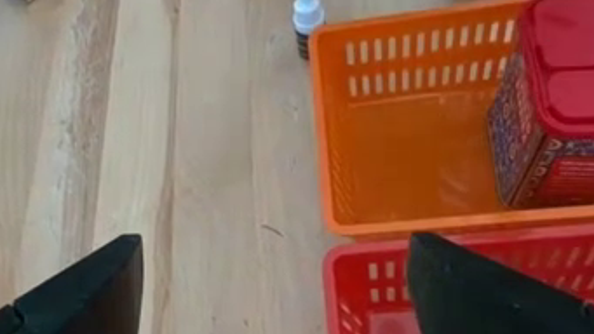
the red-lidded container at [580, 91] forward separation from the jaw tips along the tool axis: 10.6 cm
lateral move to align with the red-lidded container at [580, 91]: 12.1 cm to the right
